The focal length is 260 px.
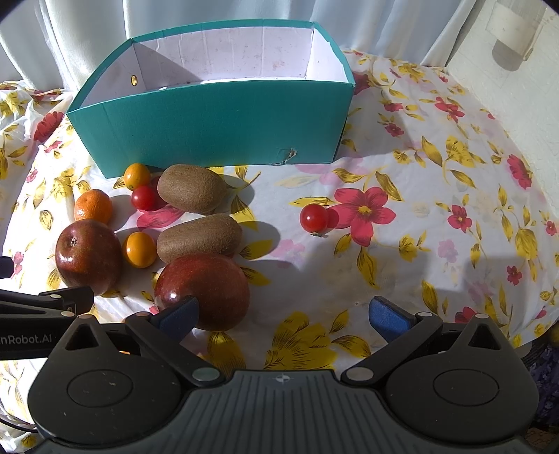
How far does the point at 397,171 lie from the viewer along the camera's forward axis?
29.2cm

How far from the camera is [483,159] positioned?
33.1 centimetres

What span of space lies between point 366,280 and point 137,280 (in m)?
0.211

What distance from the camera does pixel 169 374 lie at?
0.053 metres

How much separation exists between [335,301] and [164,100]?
0.747ft

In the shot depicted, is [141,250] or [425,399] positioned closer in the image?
[425,399]

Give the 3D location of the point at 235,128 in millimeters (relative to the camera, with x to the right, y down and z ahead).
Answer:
(-43, -99, 225)

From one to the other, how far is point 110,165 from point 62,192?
0.293ft

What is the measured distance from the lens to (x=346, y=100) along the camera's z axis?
20.4 cm

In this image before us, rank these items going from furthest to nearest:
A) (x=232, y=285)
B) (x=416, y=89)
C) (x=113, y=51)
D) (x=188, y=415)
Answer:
1. (x=416, y=89)
2. (x=113, y=51)
3. (x=232, y=285)
4. (x=188, y=415)

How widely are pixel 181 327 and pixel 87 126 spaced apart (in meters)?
0.226

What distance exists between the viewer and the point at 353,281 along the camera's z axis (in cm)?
22.7

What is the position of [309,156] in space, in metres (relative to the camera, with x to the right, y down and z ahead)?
(0.029, -0.085, 0.270)

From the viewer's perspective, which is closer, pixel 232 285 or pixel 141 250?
pixel 232 285

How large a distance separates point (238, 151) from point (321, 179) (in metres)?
0.093

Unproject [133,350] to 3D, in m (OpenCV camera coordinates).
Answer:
(-0.053, 0.041, 0.075)

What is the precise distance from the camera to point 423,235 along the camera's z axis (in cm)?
25.4

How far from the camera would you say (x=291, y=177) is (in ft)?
0.901

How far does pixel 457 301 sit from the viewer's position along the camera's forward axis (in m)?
0.221

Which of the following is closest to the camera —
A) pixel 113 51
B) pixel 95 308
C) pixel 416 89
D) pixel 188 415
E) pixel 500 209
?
pixel 188 415

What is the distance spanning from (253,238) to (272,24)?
0.309 metres

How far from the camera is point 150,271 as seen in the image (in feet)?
0.706

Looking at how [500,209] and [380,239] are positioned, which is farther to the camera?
[500,209]
